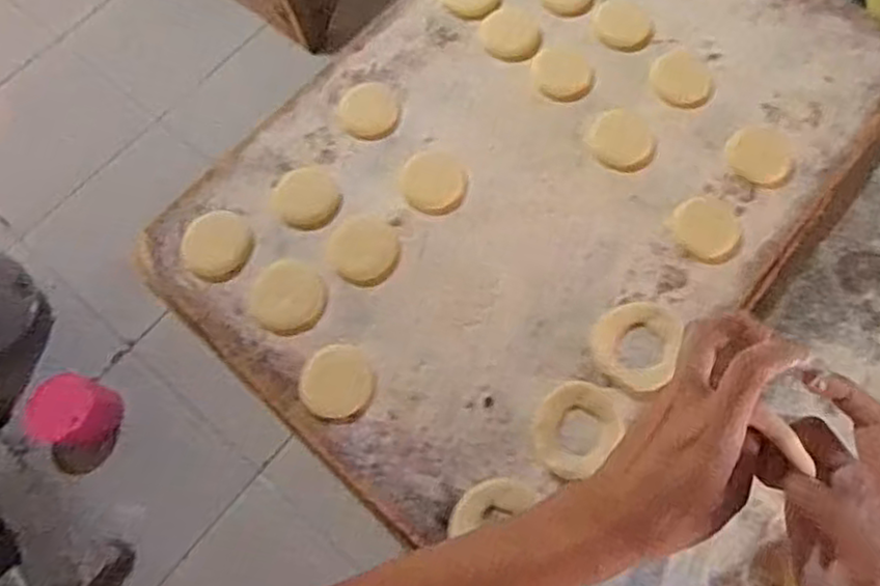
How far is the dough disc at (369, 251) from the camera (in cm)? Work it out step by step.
Edges: (326, 251), (401, 251)
Actual span ≈ 6.3 cm
Apparent span = 401 - 326 = 75 px
Focal length ≈ 720 px
Depth = focal length * actual span / apparent span = 720 * 6.3 / 75 = 60.5 cm
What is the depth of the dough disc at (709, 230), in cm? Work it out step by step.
Edges: (668, 229), (742, 229)
Actual span ≈ 6.2 cm
Apparent span = 742 - 668 = 74 px
Depth = focal length * actual span / apparent span = 720 * 6.2 / 74 = 60.3 cm
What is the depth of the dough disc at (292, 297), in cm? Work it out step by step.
Edges: (247, 297), (327, 297)
Actual span ≈ 6.5 cm
Apparent span = 327 - 247 = 80 px
Depth = focal length * actual span / apparent span = 720 * 6.5 / 80 = 58.5 cm
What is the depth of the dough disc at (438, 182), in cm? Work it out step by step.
Edges: (399, 182), (468, 182)
Actual span ≈ 5.9 cm
Apparent span = 468 - 399 = 69 px
Depth = focal length * actual span / apparent span = 720 * 5.9 / 69 = 61.6 cm
